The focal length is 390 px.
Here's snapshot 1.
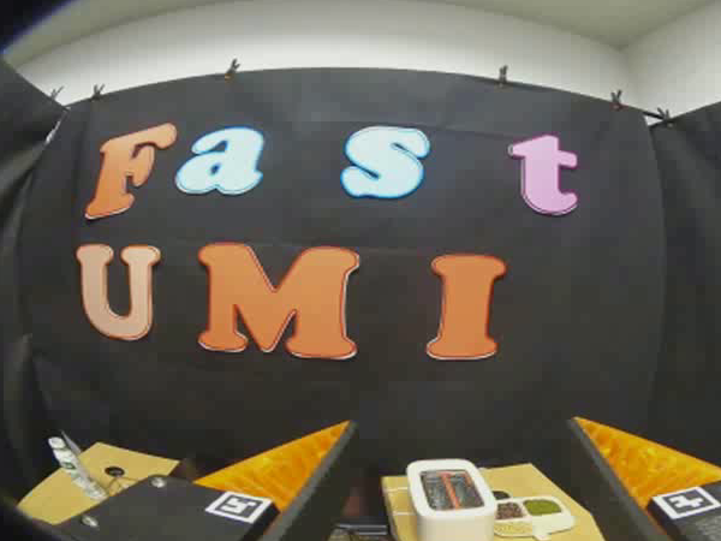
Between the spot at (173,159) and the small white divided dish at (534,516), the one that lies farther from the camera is the spot at (173,159).
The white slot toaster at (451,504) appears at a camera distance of 20.4 in.
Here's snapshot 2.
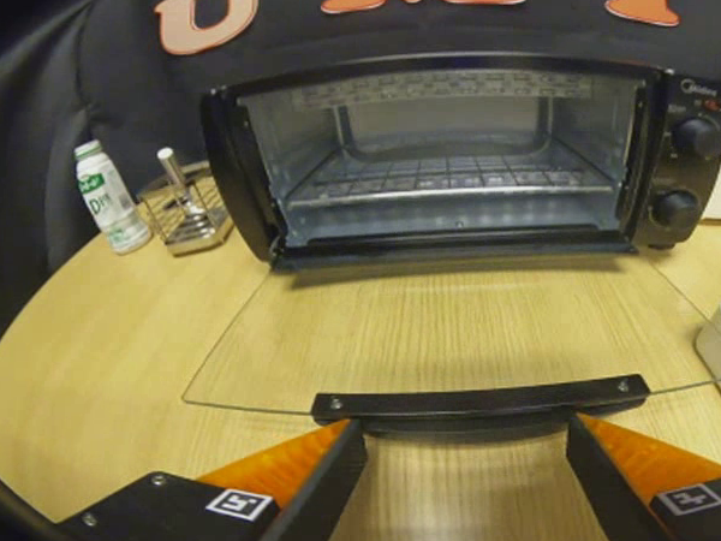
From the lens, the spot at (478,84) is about 8.9 in away.
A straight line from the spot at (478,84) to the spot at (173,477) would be 11.0 in long.
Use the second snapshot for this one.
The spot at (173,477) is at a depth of 3.6 in.
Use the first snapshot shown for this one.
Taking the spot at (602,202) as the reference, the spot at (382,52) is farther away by 18.3 in.
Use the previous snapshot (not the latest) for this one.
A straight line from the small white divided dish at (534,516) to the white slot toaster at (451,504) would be 8.3 in long.
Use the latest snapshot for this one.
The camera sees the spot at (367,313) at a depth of 11.1 in.
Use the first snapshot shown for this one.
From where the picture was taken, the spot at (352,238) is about 33.8 in away.
